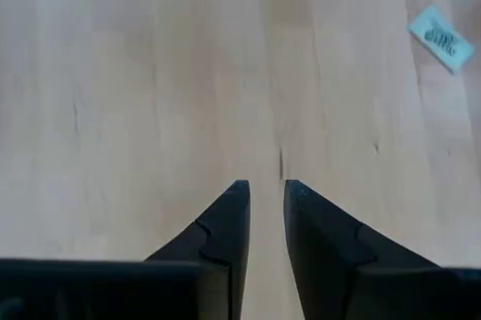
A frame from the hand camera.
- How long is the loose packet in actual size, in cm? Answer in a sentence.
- That's around 6.4 centimeters.
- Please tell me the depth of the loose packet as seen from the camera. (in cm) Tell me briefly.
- Approximately 31.1 centimeters.
